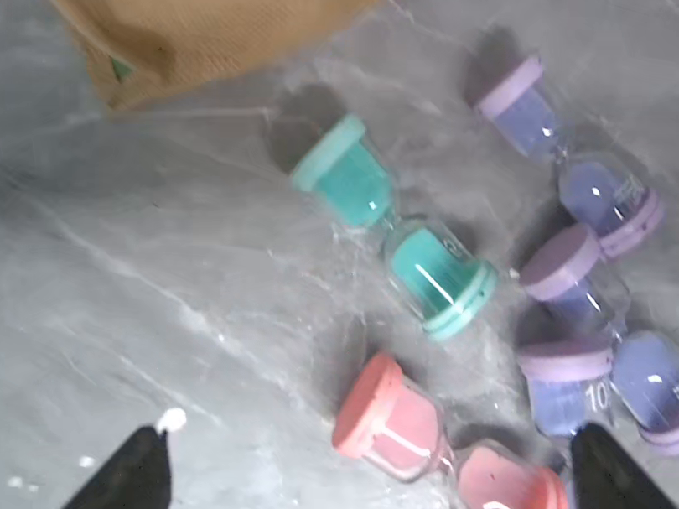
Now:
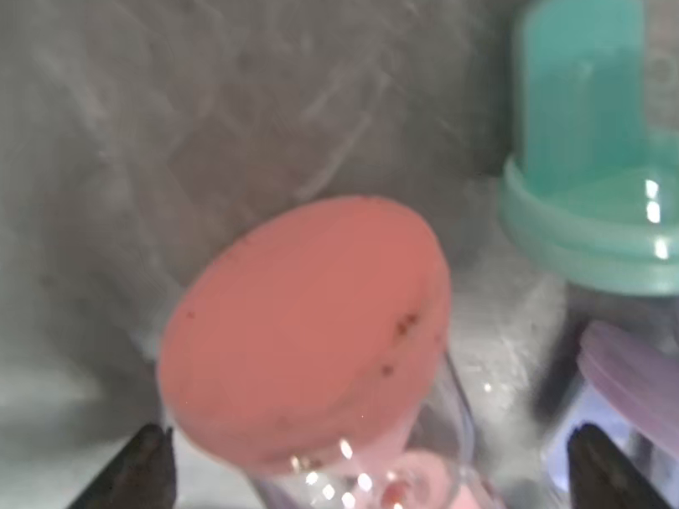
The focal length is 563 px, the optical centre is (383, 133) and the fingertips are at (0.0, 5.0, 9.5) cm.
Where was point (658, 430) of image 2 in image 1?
[536, 373]
